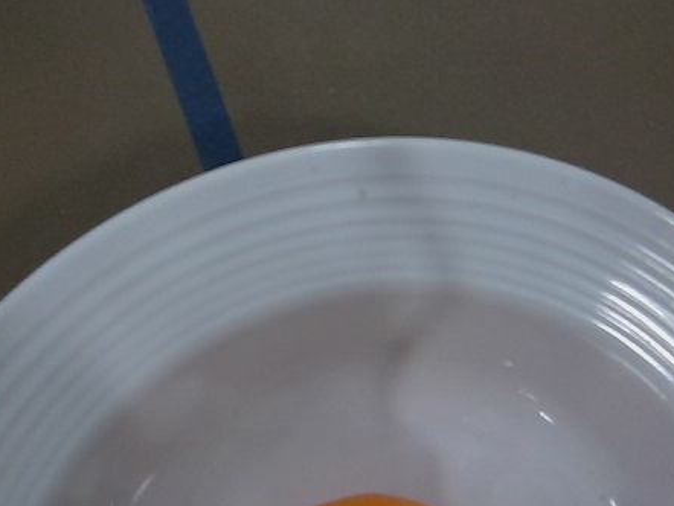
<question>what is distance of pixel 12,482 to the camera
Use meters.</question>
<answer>It's about 0.133 meters away.</answer>
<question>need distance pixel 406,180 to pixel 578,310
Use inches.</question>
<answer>I'd say 1.8 inches.</answer>
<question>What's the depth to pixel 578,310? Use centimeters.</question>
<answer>Estimated at 14.8 centimeters.</answer>
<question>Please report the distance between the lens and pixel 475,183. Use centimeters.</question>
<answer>About 14.0 centimeters from the camera.</answer>
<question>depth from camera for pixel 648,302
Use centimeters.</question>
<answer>Around 14.6 centimeters.</answer>
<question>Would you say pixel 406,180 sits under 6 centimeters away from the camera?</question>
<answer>No.</answer>
